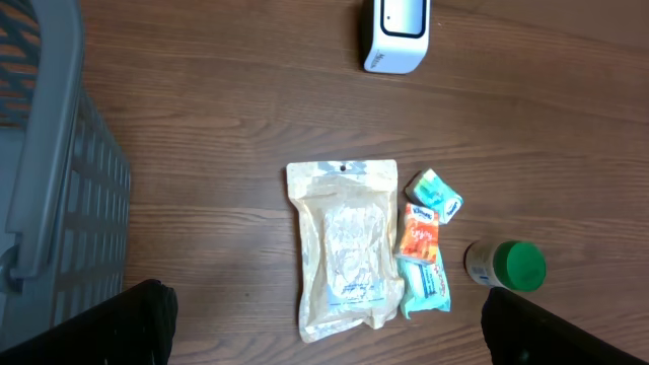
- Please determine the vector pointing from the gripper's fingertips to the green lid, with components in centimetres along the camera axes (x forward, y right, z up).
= (33.8, 25.8, -6.8)
